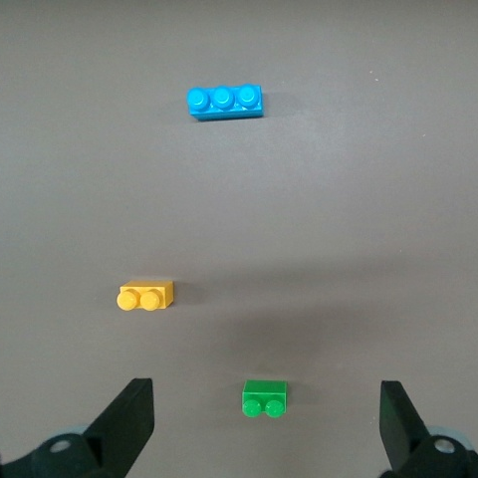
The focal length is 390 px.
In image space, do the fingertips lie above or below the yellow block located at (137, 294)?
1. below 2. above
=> 1
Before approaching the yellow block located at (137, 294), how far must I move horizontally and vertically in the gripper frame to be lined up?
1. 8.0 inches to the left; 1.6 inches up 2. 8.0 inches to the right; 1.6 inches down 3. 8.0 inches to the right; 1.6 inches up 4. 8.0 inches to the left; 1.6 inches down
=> 4
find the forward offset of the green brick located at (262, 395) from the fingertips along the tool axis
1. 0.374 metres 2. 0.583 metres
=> 1
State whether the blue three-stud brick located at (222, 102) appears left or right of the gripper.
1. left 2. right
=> 1
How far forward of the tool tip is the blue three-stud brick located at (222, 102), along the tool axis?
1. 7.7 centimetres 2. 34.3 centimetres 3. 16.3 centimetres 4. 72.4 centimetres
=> 2
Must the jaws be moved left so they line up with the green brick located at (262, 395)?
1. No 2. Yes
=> 2
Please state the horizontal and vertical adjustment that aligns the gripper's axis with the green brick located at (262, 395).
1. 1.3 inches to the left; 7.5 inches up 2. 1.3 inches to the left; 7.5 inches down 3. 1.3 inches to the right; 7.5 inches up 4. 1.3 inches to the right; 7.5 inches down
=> 2
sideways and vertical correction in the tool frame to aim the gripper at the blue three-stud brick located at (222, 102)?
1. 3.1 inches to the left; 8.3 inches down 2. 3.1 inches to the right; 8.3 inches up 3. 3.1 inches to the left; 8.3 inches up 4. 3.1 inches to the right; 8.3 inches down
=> 3
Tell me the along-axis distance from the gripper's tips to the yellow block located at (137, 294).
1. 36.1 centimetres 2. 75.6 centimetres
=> 1
